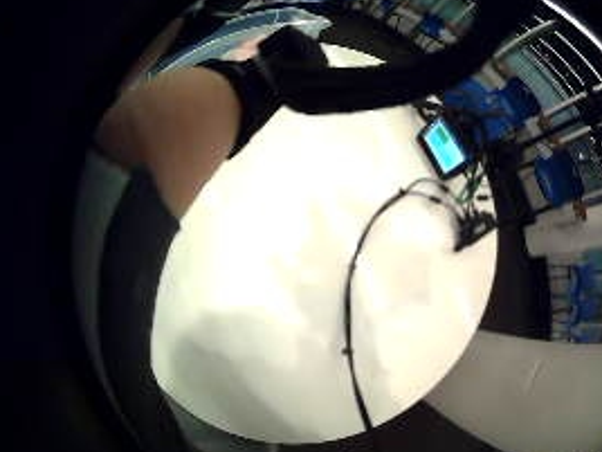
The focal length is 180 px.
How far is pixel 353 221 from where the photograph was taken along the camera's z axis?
0.944 ft

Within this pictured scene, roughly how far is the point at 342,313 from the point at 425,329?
0.515ft

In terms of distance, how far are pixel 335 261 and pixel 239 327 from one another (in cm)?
17.2

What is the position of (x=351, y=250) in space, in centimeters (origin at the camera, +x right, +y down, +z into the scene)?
(7.7, 3.8, 27.5)

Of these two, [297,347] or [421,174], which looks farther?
[421,174]

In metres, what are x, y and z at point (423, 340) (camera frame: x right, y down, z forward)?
(0.194, 0.202, 0.223)

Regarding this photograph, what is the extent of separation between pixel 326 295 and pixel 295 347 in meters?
0.091

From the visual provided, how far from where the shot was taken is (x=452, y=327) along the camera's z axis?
0.734 feet

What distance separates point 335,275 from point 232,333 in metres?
0.176

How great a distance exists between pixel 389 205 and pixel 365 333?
21.8 centimetres

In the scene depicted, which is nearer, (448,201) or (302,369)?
(302,369)

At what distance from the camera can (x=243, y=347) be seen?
22.0 cm

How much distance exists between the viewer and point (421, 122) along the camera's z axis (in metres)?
0.360

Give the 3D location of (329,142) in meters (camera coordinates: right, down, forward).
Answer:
(0.044, -0.154, 0.320)

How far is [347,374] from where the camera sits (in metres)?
0.213

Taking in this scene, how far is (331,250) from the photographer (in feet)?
0.904

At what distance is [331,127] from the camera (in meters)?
0.331

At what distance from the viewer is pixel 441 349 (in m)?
0.211

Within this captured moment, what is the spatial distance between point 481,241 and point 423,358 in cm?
29.5

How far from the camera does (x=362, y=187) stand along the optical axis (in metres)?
0.302
